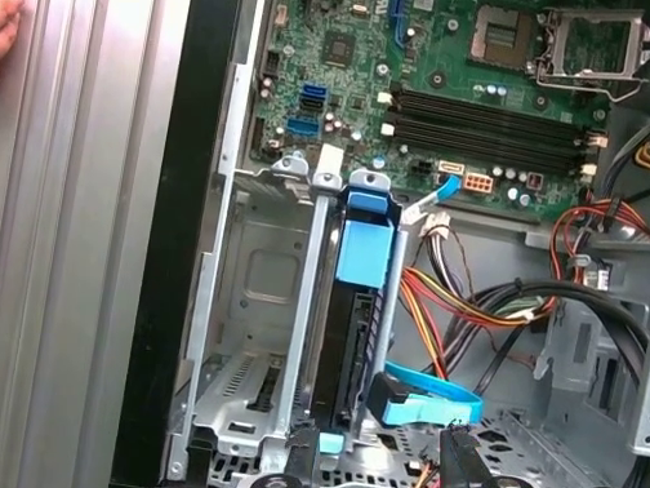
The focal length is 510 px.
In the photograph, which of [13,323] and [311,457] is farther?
[13,323]

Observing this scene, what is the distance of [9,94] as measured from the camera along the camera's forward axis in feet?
1.229

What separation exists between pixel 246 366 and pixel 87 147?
0.647ft

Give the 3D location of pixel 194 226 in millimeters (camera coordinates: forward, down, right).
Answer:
(203, -7, -51)

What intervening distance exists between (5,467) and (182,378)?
276mm

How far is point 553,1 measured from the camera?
14.05 inches

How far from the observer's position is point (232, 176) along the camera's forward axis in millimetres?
210

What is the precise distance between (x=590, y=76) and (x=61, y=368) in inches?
16.95

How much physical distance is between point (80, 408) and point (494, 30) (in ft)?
1.340

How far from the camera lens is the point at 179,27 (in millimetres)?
373

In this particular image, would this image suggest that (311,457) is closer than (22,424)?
Yes

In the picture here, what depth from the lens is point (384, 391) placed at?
176 millimetres

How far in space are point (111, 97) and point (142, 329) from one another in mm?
236

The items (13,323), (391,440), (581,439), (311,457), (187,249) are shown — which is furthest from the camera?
(13,323)

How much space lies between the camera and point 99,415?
383mm

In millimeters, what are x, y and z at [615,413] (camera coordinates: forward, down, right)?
(343, 119, 204)

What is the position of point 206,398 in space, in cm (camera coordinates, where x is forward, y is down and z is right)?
(25.5, 7.7, -5.9)

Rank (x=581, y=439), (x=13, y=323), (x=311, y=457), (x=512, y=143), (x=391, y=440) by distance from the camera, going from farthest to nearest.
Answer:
(x=13, y=323) → (x=512, y=143) → (x=581, y=439) → (x=391, y=440) → (x=311, y=457)

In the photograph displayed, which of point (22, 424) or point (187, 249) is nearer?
point (187, 249)

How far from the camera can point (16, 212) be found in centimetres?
37.8

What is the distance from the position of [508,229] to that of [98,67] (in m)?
0.320

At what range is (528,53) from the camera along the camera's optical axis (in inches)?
14.09

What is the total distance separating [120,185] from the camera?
1.239 ft
